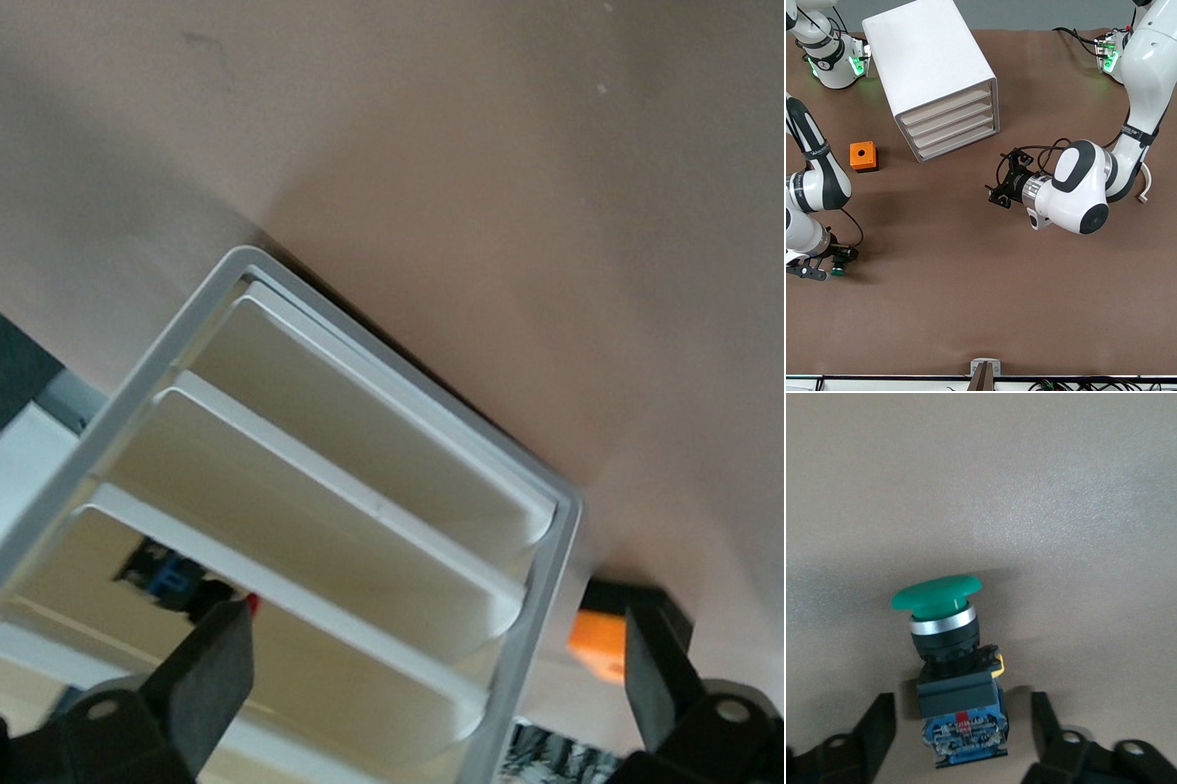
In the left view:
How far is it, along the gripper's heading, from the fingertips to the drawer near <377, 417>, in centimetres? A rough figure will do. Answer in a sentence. Moving straight along its axis, the tool tip reaches the level of the drawer near <377, 417> after 25 centimetres.
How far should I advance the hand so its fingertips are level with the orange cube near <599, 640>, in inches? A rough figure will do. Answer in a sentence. Counting only the direction the gripper points, the orange cube near <599, 640> is ahead of the jaw tips by 14 inches.
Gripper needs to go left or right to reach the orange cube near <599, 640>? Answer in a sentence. To grasp the orange cube near <599, 640>, the jaws have to slide right.
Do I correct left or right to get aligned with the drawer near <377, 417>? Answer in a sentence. With respect to the fingers, the drawer near <377, 417> is located on the left.
